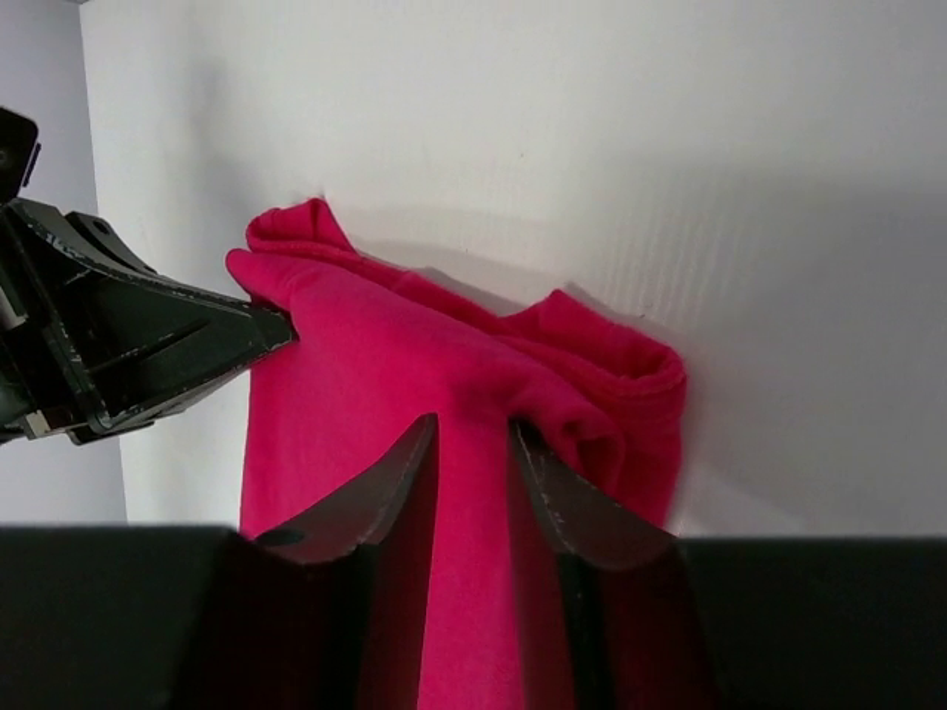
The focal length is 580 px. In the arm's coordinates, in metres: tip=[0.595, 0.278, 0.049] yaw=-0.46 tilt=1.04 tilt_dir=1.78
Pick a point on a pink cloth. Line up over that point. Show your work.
Pink cloth: at (392, 348)
Going straight down, the gripper lands at: (489, 412)
Gap right in the image ≈ -0.042 m
Gap up in the image ≈ 0.013 m
Image right, in the arm's axes = (cos(yaw), sin(yaw)) = (cos(-0.46), sin(-0.46)) = (0.896, -0.444)
Image up, in the arm's axes = (-sin(yaw), cos(yaw)) = (0.444, 0.896)
Move = gap right · image right + gap up · image up = -0.042 · (0.896, -0.444) + 0.013 · (0.444, 0.896) = (-0.032, 0.030) m
New position = tip + move = (0.595, 0.278) + (-0.032, 0.030) = (0.563, 0.308) m
Length of the move = √((-0.032)² + 0.030²) = 0.044 m
Already lined up (within 0.02 m)? 0.044 ≥ 0.02, so no
